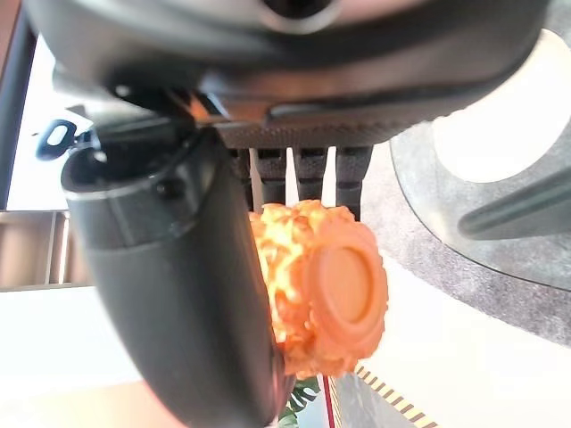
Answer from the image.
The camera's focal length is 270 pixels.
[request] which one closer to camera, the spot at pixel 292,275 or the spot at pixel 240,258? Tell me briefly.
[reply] The spot at pixel 240,258.
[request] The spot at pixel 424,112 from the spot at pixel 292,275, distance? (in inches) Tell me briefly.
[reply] 2.6 inches or so.
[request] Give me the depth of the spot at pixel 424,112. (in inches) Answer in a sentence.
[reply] I'd say 2.5 inches.
